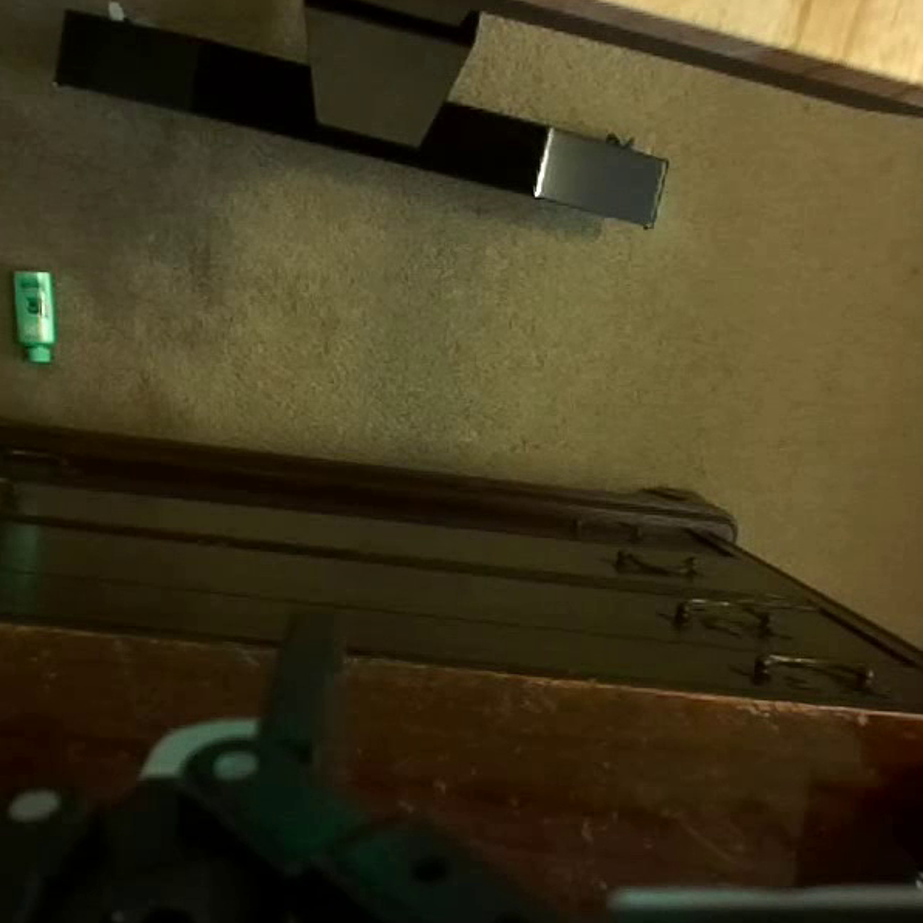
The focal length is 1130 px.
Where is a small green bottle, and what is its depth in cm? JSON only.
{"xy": [33, 316], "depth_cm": 122.8}
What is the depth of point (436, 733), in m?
0.551
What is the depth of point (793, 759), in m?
0.567
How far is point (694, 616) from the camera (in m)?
0.794
